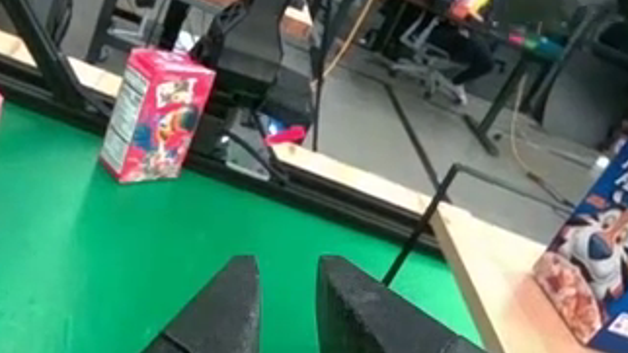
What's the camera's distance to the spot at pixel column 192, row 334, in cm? In this image, the depth of the spot at pixel column 192, row 334 is roughly 7.4 centimetres.
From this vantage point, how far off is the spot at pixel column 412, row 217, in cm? The spot at pixel column 412, row 217 appears at a camera distance of 78.2 centimetres.
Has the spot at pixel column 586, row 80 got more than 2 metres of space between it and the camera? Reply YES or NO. YES
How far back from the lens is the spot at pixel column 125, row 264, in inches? From the viewpoint of this photo, the spot at pixel column 125, row 264 is 19.3 inches away.
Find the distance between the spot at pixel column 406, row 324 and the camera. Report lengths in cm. The z-distance from the camera to the spot at pixel column 406, row 324 is 7.9 centimetres.
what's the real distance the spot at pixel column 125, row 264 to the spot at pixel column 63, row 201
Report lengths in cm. In the real scene, the spot at pixel column 125, row 264 and the spot at pixel column 63, row 201 are separated by 8.8 centimetres, point to point.
